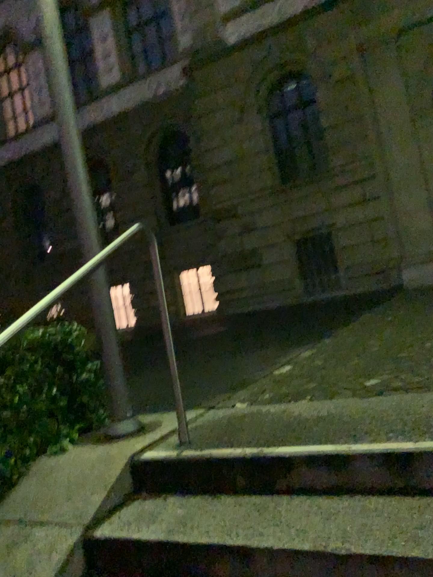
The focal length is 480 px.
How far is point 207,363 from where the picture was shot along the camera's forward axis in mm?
4180

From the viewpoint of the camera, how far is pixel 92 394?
9.02ft

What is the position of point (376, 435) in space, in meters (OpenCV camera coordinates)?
(0.57, 0.54, 1.70)

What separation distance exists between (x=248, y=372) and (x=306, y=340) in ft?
4.01

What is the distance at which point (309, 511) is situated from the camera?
1541 mm

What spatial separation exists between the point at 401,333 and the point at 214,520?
8.06ft

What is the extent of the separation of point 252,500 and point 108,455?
72 centimetres

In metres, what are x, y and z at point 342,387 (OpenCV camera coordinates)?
(0.65, 0.54, 2.46)

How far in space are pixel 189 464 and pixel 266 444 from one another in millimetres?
329

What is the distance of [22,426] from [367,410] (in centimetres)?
161

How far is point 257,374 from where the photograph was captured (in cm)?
331

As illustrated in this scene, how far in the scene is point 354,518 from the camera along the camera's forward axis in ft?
4.76

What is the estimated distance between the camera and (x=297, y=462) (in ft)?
5.71

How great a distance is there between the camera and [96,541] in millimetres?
1730

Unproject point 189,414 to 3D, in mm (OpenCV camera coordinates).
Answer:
(-129, 657, 2379)

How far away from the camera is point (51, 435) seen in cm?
243

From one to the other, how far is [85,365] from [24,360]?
38 centimetres

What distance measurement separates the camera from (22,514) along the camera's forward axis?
194 centimetres
